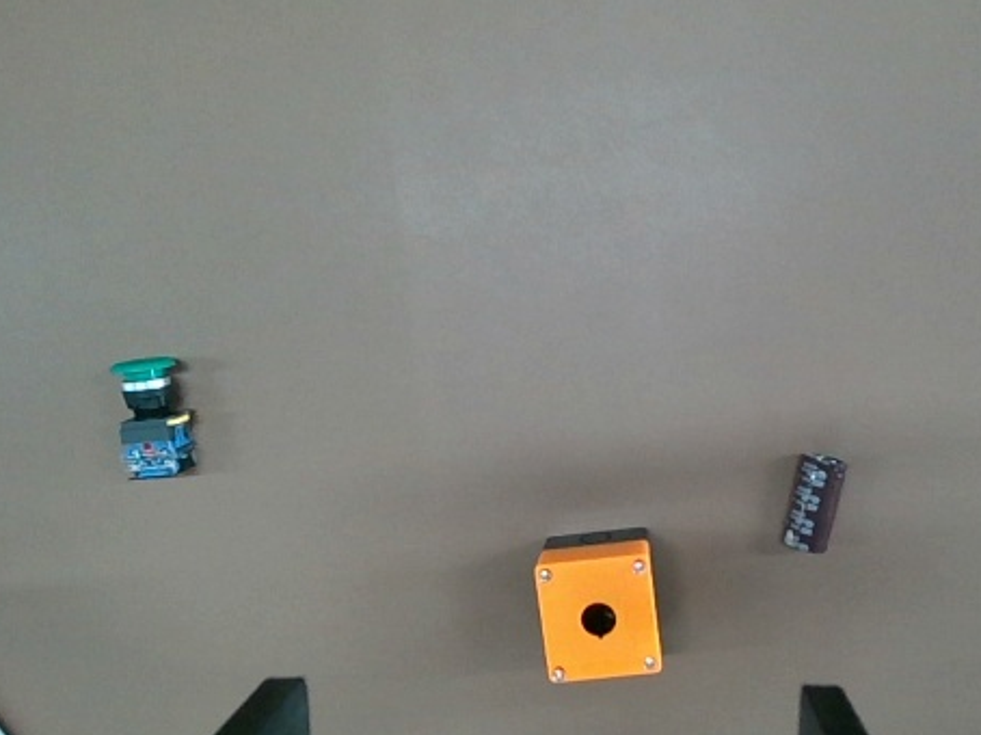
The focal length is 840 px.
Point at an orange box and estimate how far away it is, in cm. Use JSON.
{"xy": [595, 580], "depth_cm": 52.1}
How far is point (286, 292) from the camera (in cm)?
56.0
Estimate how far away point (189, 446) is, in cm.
57.0
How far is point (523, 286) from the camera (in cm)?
55.6
